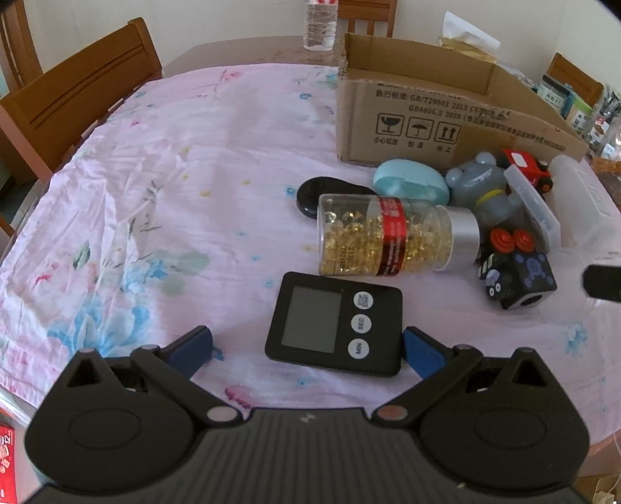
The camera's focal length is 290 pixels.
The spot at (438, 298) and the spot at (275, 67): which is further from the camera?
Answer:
The farther one is the spot at (275, 67).
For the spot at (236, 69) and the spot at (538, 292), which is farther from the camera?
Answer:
The spot at (236, 69), it's more distant.
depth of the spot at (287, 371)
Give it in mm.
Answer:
Estimated at 139 millimetres.
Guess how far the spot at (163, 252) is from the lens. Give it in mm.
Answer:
Its depth is about 177 millimetres.
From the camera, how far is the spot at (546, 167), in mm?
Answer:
The depth is 170 millimetres.
